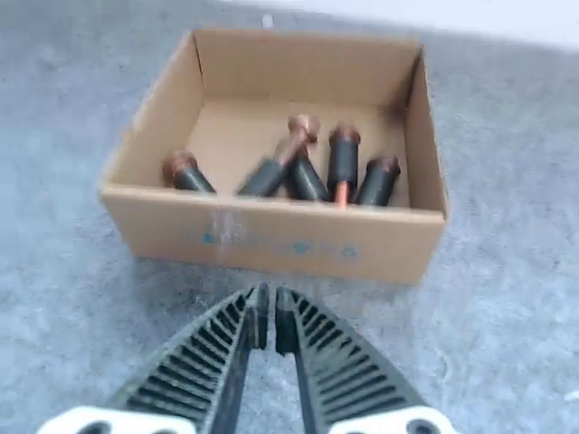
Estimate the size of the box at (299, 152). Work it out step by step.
Physical span ≈ 15.7 cm
Edges: (123, 137), (440, 165)
Apparent span = √((440 − 123)² + (165 − 137)²) = 318 px
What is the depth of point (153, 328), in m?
0.193
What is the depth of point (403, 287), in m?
0.209
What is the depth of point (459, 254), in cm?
22.2
